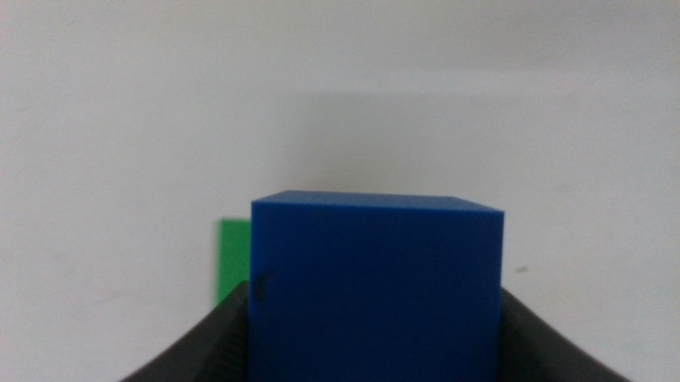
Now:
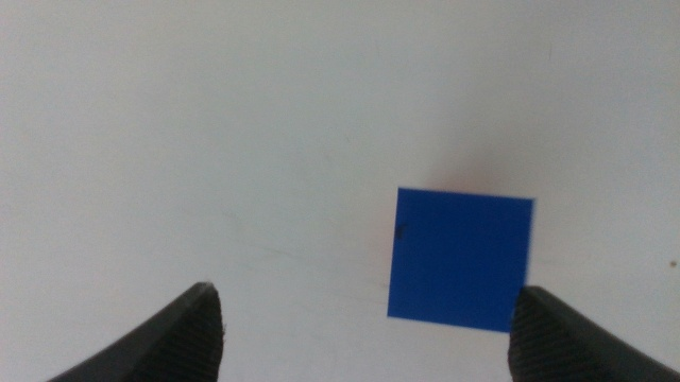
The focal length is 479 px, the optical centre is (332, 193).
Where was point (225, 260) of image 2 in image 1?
[60, 302]
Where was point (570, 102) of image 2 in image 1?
[404, 120]
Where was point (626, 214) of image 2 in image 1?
hidden
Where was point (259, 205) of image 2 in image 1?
[98, 238]
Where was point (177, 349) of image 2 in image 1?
on the gripper
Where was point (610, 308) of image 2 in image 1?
hidden
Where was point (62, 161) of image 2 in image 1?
out of view
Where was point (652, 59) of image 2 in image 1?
[474, 79]
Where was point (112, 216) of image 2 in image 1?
out of view
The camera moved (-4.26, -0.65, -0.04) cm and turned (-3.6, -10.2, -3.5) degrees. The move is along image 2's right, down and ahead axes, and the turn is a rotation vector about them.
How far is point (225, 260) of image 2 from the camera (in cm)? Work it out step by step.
Match in image 1: (60, 302)
Lens distortion: small
Without the rotation = (60, 302) rotated by (3.6, 10.2, 3.5) degrees = (161, 251)
Disparity in x = 161 - 225 = -64 px
Pixels from centre = 161 - 332 = -171 px
Depth = (focal length * move right - pixels from centre * move ahead) / disparity = (479 * (-4.26) - (-171) * (-0.04)) / (-64) = (-2040.54 - 6.84) / (-64) = -2047.38 / (-64) = 32.0 cm
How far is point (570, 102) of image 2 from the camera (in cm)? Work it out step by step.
Match in image 1: (404, 120)
Lens distortion: small
Without the rotation = (404, 120) rotated by (3.6, 10.2, 3.5) degrees = (502, 92)
Disparity in x = 502 - 570 = -68 px
Pixels from centre = 502 - 332 = 170 px
Depth = (focal length * move right - pixels from centre * move ahead) / disparity = (479 * (-4.26) - 170 * (-0.04)) / (-68) = (-2040.54 - (-6.8)) / (-68) = -2033.74 / (-68) = 29.9 cm
